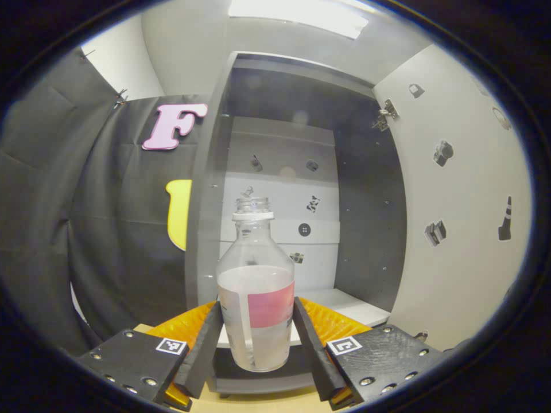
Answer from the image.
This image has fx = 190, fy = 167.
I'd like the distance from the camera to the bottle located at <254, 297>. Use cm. 10.0 cm
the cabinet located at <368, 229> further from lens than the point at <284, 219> no
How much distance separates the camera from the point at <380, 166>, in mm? 394 mm
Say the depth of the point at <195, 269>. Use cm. 18.3 cm
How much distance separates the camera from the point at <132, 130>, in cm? 67.1 cm
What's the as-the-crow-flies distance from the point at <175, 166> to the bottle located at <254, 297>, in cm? 77.2 cm
